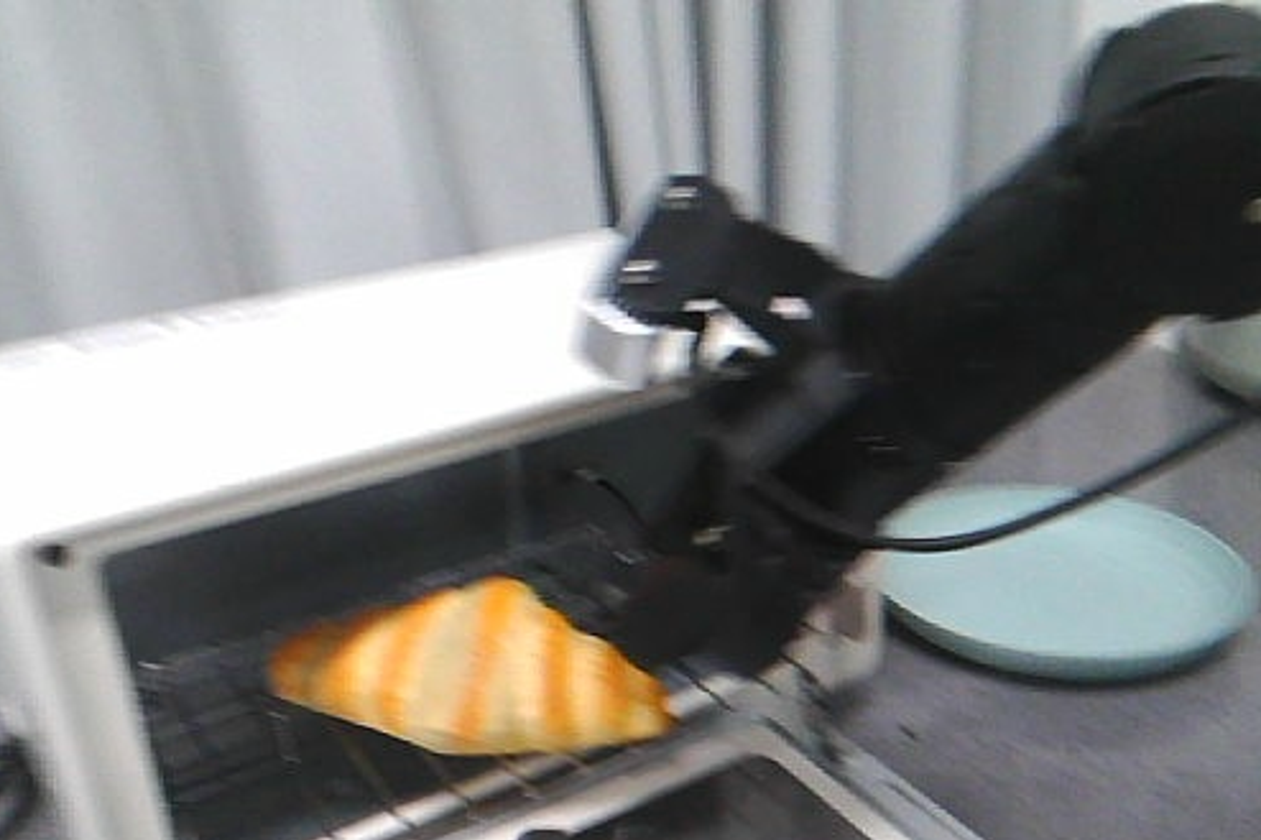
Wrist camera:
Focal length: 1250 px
in the frame, does the bread sit left or right of the pale blue-green oval plate @ column 1116, row 588? -> Left
Is the bread farther from the camera or closer to it than the pale blue-green oval plate @ column 1116, row 588? -> Closer
If the fingers spread to 2.6 centimeters, is the bread narrow enough for them? True or false? -> False
